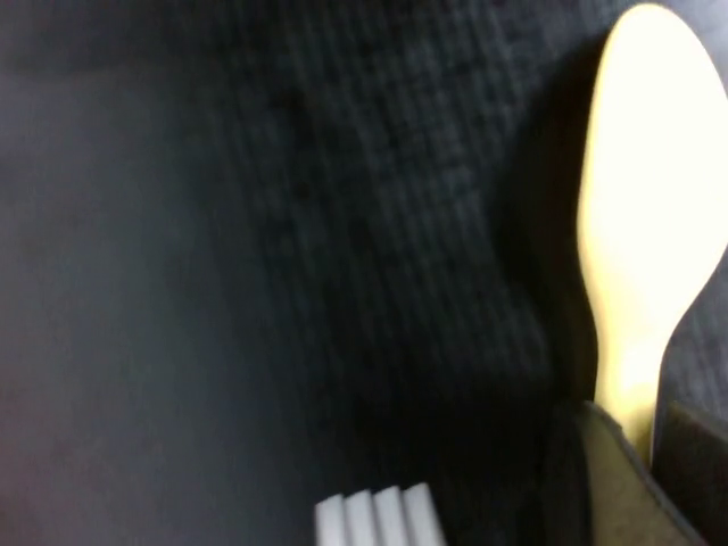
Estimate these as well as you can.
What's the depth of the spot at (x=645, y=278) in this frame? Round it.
5 inches
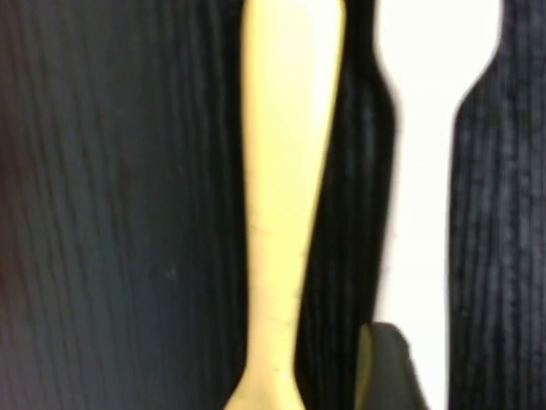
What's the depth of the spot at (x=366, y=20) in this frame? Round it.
6 inches
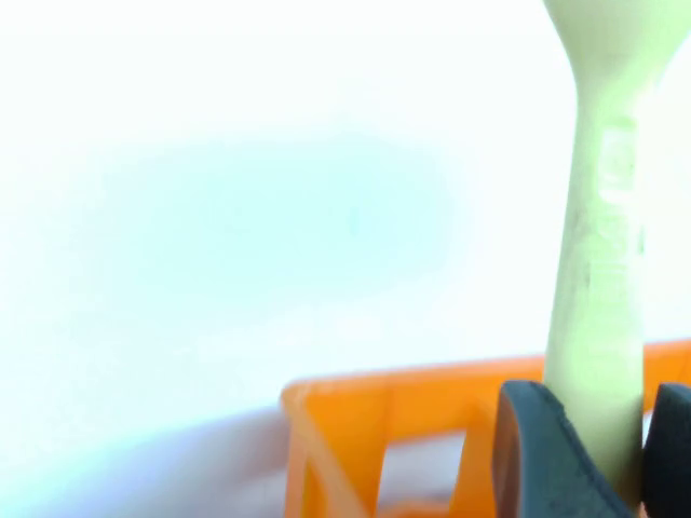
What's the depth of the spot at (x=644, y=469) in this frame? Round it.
4 inches
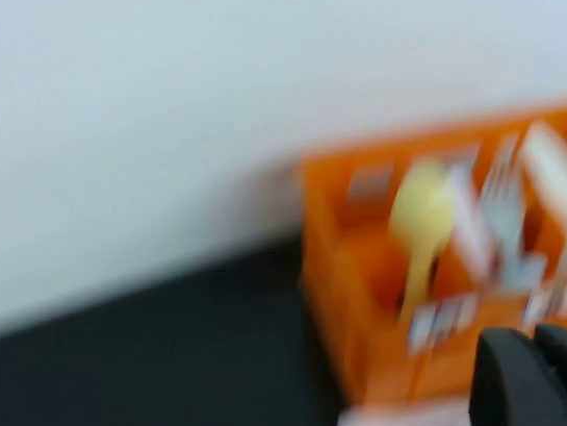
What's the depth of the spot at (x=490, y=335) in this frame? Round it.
4 inches
